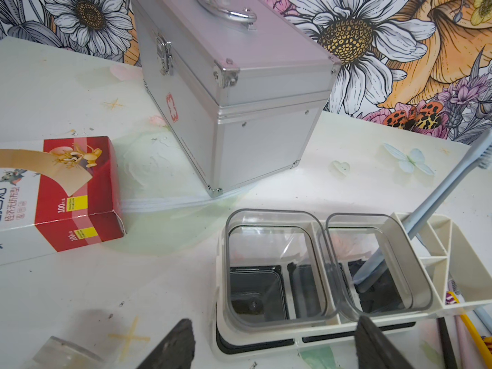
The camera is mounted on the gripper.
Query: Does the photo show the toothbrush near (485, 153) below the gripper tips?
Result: no
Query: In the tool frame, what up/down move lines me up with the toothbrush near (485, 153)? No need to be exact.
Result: 0.04 m up
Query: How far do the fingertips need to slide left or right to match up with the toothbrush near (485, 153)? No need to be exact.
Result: 0.15 m right
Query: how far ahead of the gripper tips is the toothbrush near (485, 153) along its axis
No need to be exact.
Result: around 0.11 m
